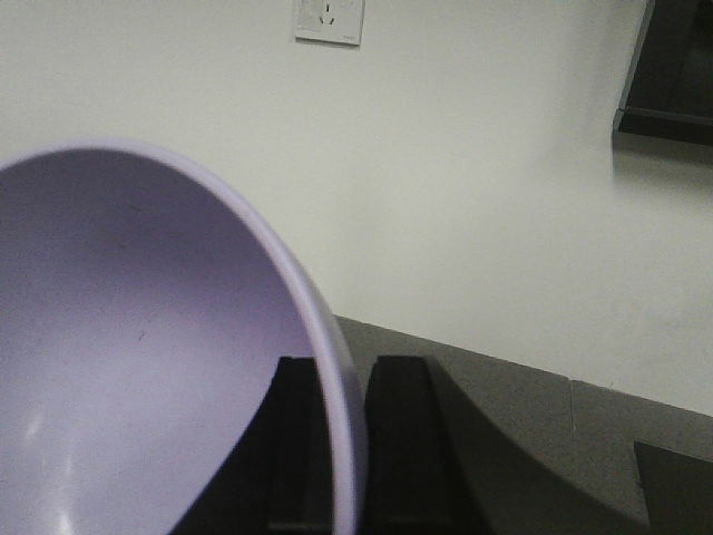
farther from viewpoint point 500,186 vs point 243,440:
point 500,186
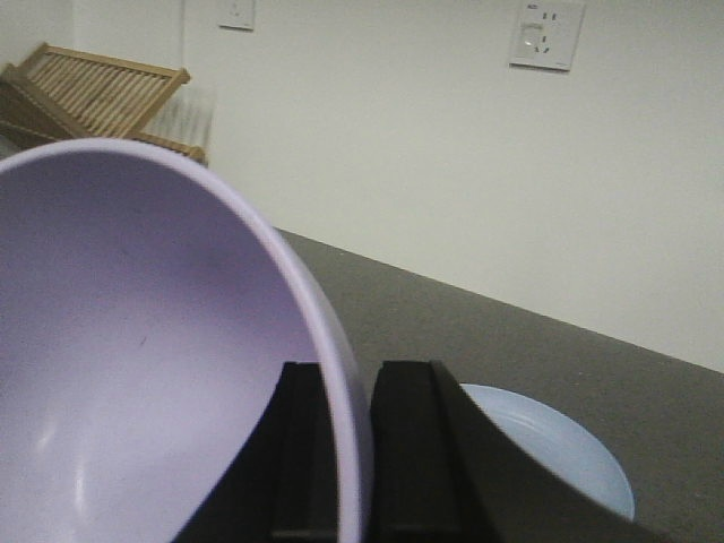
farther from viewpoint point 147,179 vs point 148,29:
point 148,29
